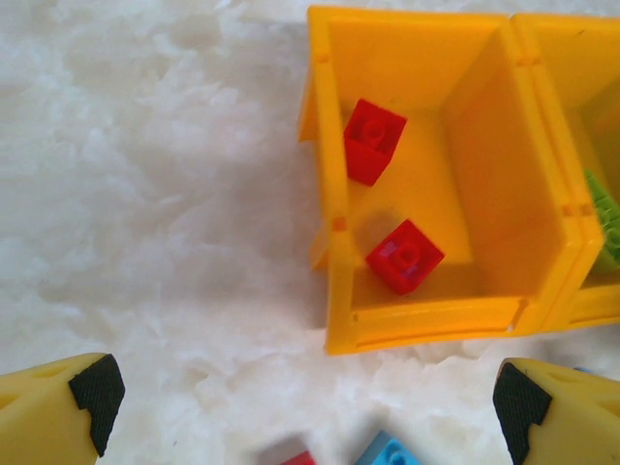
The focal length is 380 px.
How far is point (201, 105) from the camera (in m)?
0.27
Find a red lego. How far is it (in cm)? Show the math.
Position in the image: (405, 257)
Endpoints: (384, 280), (426, 237)
Size in pixels = sqrt((426 - 384)**2 + (280 - 237)**2) = 60 px
True size ~ 3.6 cm
Distance = focal length * true size / size in pixels = 380 * 3.6 / 60 = 22.8 cm
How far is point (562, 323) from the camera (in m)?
0.21
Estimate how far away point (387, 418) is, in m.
0.22
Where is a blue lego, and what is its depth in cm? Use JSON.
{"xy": [384, 450], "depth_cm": 19.6}
